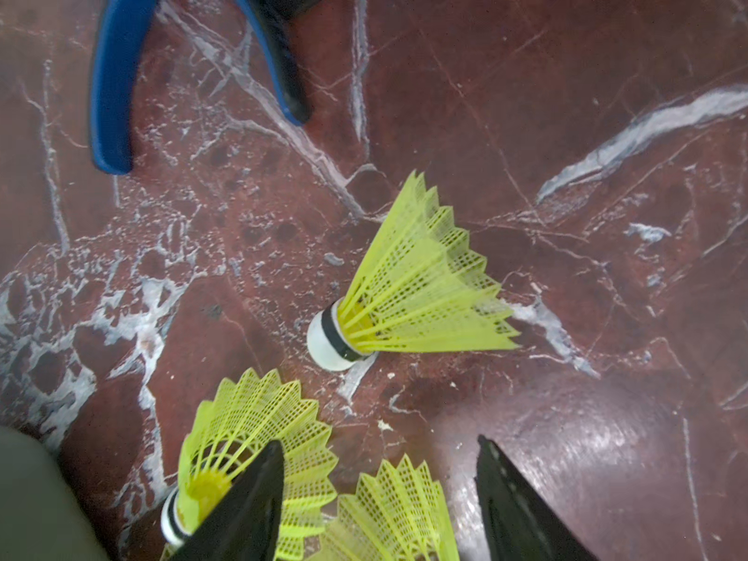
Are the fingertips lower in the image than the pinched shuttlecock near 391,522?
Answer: no
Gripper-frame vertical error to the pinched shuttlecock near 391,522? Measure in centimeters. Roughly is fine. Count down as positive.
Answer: 7
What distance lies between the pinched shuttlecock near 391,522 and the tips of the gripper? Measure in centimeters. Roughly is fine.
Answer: 7
